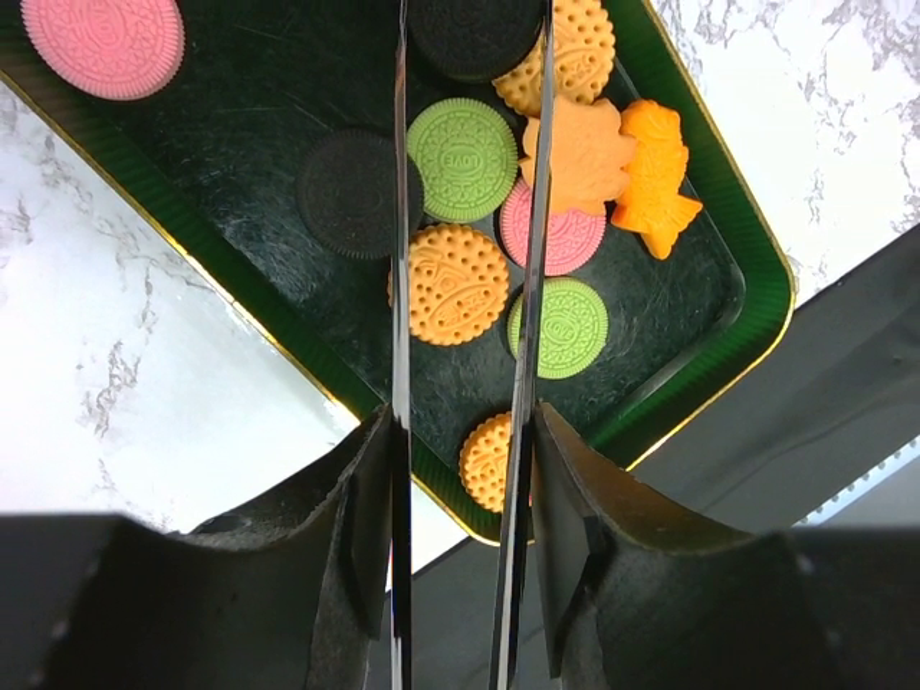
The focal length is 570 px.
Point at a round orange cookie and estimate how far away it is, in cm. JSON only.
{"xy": [457, 269], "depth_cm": 21.9}
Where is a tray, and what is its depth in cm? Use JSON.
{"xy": [206, 154], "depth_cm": 20.0}
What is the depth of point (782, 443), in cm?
29.5
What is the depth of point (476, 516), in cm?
25.3
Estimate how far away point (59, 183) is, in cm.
19.6
